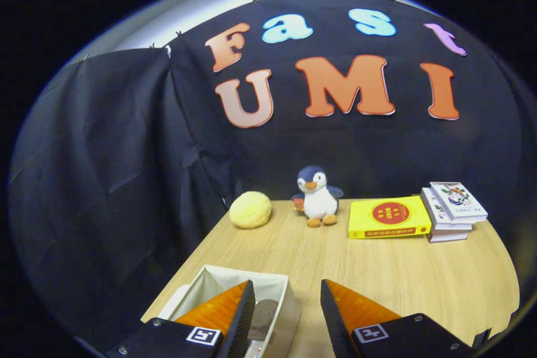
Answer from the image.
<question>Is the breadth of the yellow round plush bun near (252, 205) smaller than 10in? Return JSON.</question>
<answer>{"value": true}</answer>
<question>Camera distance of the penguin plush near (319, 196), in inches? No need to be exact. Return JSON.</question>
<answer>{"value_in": 26}</answer>
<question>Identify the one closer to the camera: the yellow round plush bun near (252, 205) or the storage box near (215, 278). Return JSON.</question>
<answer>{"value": "storage box"}</answer>
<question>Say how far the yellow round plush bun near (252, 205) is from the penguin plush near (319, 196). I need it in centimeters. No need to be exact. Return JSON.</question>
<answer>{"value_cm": 24}</answer>
